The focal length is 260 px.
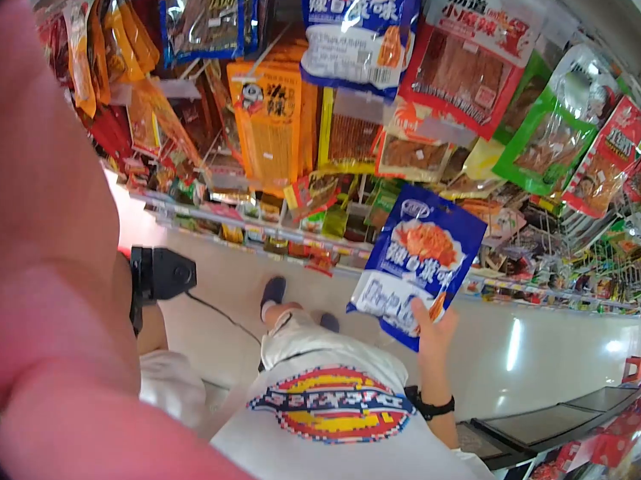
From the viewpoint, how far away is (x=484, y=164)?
424 millimetres

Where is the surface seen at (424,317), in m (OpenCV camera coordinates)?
(0.165, 0.126, 0.384)

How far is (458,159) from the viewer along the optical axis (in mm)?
547

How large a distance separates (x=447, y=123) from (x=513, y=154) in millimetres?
109

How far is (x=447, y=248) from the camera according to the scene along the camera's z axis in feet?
1.264

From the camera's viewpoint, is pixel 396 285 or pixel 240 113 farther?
pixel 240 113

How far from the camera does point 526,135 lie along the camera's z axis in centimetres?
25.5

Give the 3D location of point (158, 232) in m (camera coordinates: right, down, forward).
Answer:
(-1.071, -0.040, 1.504)

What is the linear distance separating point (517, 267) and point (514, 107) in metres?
1.029

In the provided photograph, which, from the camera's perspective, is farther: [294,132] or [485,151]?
[294,132]

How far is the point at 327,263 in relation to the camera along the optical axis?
133.4cm

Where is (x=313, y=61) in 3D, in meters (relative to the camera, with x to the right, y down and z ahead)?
(-0.011, -0.254, 0.312)

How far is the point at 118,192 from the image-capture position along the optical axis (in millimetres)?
1337

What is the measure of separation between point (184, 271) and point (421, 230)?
13.80 inches

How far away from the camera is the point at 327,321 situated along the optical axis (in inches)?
55.17

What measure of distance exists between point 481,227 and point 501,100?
212 mm

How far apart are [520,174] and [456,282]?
0.206 metres

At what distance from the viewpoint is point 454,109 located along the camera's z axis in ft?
1.041

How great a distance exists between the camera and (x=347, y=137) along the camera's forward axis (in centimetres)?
60.7

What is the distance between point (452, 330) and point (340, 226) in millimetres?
678

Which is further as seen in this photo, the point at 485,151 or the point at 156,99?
the point at 156,99
